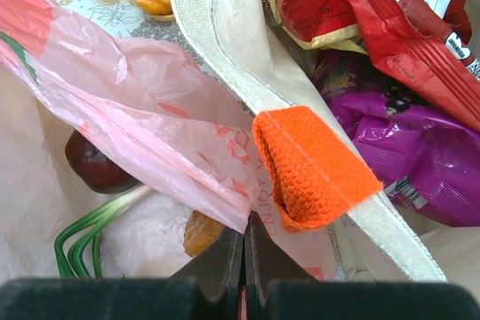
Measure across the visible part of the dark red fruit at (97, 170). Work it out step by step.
Actual size ~ 6.4 cm
Opposite edges: (66, 145), (122, 191)
Size in pixels = sqrt((122 - 66)**2 + (191 - 145)**2) = 72 px
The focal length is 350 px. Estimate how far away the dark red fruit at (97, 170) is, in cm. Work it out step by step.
Distance = focal length * actual size / size in pixels = 350 * 6.4 / 72 = 31.1 cm
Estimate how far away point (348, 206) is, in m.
0.09
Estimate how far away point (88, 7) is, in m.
0.39
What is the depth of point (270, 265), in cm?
8.7
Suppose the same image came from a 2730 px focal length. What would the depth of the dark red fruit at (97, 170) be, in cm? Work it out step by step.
Distance = focal length * actual size / size in pixels = 2730 * 6.4 / 72 = 242.7 cm
